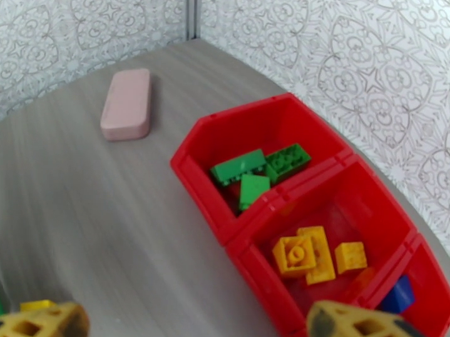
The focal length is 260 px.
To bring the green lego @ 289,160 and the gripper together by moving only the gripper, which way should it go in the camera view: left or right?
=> Right
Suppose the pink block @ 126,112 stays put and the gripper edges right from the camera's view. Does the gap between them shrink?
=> No
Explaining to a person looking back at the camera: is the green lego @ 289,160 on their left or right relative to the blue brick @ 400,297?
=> Right
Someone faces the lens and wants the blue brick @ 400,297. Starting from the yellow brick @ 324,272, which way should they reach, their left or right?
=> Left
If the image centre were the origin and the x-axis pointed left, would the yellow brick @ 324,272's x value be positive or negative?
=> Negative
